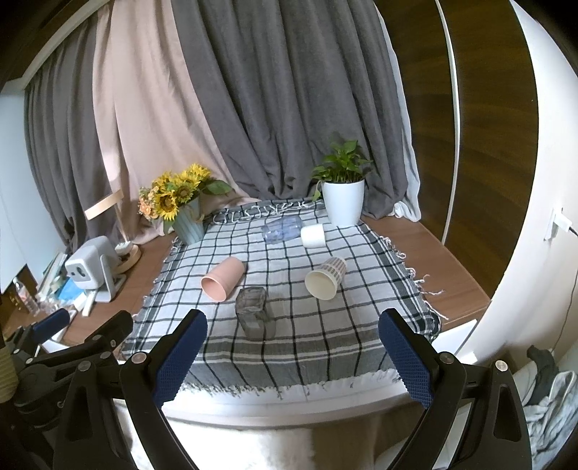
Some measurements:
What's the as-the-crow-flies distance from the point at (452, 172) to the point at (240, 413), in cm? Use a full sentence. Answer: The Euclidean distance from the point at (452, 172) to the point at (240, 413) measures 94.1 cm.
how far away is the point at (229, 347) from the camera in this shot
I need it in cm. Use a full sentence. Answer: The point at (229, 347) is at a depth of 39.5 cm.
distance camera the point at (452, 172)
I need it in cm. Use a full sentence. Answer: In this image, the depth of the point at (452, 172) is roughly 46.2 cm.
